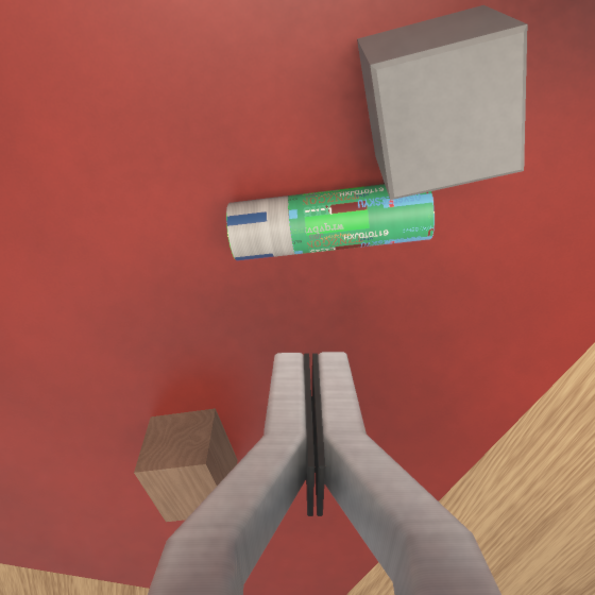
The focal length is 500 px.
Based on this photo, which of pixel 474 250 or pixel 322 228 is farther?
pixel 474 250

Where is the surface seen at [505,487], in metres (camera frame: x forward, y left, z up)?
(0.296, -0.122, -0.112)

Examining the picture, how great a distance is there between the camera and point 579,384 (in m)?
0.24

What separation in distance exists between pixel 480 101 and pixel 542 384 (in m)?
0.16

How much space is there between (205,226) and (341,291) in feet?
0.20

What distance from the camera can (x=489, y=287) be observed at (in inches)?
8.24

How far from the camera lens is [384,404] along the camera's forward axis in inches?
9.93

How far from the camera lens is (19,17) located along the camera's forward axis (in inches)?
5.93

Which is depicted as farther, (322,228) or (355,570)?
(355,570)

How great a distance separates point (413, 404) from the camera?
0.828ft

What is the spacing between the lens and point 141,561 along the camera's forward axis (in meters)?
0.35

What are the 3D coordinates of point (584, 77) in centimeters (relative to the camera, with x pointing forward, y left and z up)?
(16.0, -9.2, 7.0)

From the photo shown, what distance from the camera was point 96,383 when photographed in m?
0.24

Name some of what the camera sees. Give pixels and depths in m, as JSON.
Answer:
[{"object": "cube", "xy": [446, 100], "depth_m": 0.128}, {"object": "block", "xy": [184, 461], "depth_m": 0.232}, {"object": "battery", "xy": [326, 221], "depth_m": 0.169}]

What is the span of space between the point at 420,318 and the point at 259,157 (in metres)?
0.10

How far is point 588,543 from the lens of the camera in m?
0.33

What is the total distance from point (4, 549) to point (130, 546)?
0.281 feet

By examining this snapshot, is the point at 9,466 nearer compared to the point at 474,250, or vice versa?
the point at 474,250
